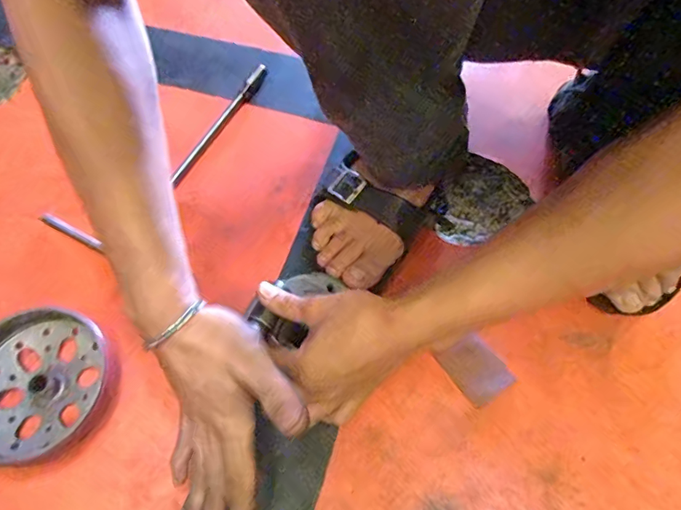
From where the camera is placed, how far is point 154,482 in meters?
0.386

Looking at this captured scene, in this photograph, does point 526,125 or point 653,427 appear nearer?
point 653,427

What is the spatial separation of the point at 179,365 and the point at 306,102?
39.5 cm

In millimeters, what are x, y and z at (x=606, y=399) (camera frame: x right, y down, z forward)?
(235, 129, 431)

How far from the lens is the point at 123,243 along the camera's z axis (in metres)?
0.288

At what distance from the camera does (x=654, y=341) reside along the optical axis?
0.450 meters

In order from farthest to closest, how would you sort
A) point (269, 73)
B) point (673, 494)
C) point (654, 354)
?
point (269, 73) → point (654, 354) → point (673, 494)

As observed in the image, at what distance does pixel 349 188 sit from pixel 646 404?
0.327 metres

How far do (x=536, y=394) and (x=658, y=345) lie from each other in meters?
0.123

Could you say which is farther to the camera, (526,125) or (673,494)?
(526,125)

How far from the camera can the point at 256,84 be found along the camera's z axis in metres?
0.588

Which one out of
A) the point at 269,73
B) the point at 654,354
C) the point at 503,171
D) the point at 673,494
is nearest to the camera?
the point at 673,494

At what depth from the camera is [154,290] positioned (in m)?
0.294

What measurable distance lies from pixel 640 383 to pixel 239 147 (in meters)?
0.476

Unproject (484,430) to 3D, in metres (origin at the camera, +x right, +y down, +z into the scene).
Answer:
(0.126, 0.155, 0.418)

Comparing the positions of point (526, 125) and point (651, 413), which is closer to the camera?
point (651, 413)

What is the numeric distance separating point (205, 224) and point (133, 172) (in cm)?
21.3

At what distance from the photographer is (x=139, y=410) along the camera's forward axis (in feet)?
1.345

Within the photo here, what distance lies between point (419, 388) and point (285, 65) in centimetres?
43.1

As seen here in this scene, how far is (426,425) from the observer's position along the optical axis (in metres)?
0.416

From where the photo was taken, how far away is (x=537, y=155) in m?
0.579

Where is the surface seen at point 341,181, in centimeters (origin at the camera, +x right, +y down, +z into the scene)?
(0.0, -7.5, 47.1)

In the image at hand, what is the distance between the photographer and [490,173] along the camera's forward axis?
540 mm
